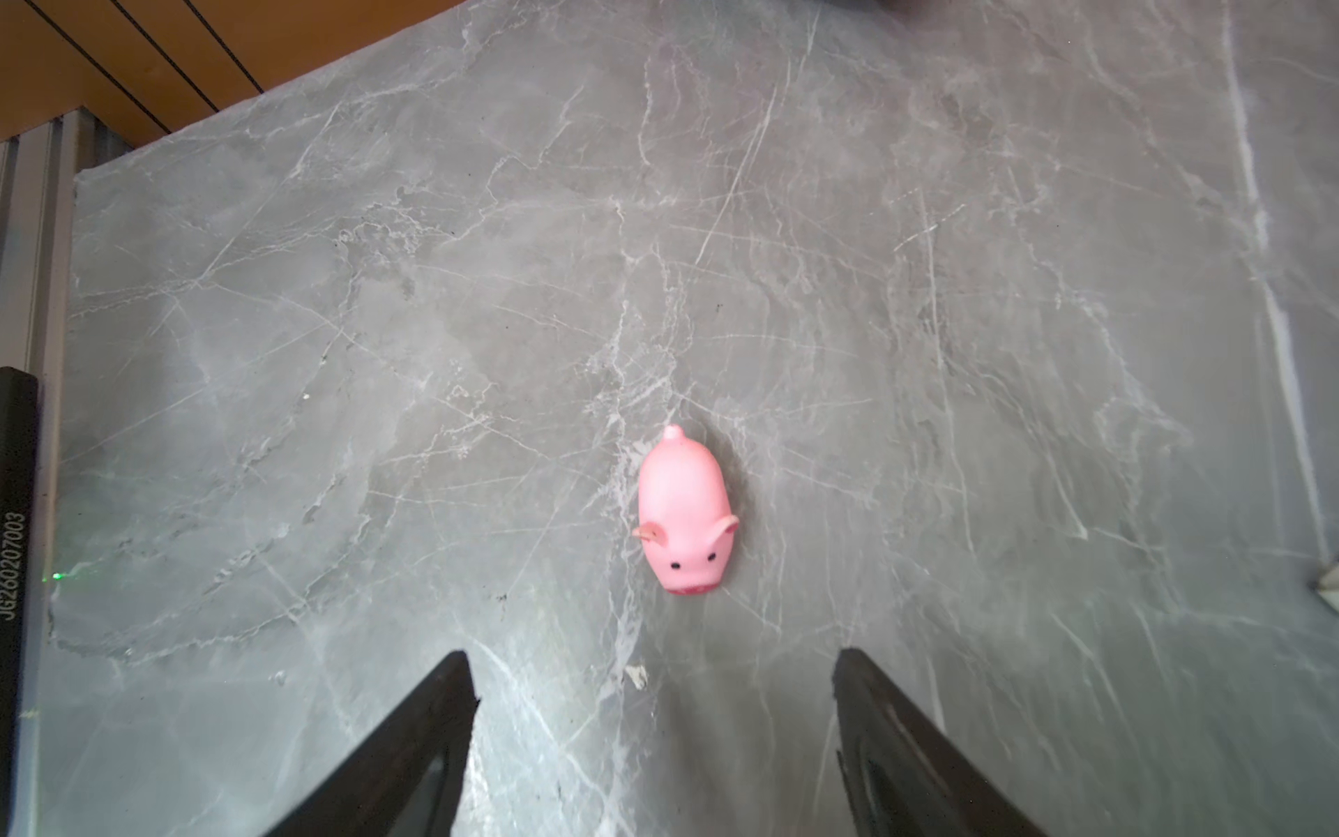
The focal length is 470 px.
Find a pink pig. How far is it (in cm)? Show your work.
Location: (685, 530)
Edge pixels: (639, 504), (737, 517)
Apparent size = sqrt((737 - 639)**2 + (517 - 504)**2) = 99 px
Actual size ~ 3.1 cm
Distance from the camera = focal length * actual size / apparent size = 470 * 3.1 / 99 = 14.7 cm
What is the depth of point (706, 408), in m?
0.186
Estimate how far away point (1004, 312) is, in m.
0.188
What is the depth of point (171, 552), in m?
0.187
